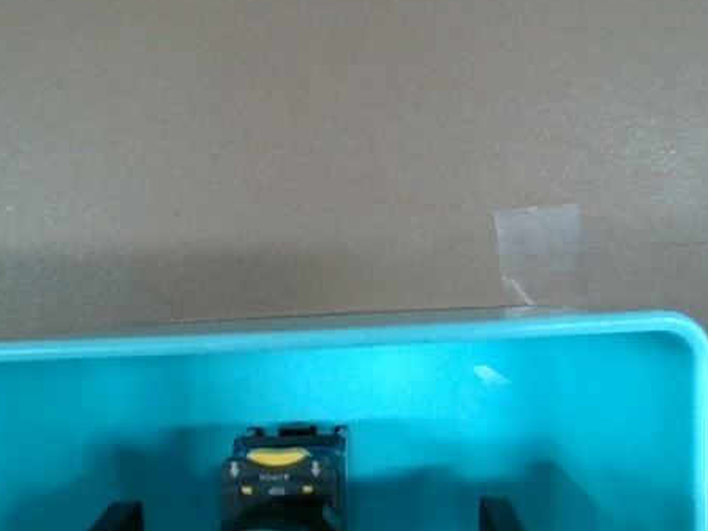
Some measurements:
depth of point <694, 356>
10.3 cm
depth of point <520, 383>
17.2 cm
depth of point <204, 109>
17.2 cm
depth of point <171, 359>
17.4 cm
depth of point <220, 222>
17.4 cm
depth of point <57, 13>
17.2 cm
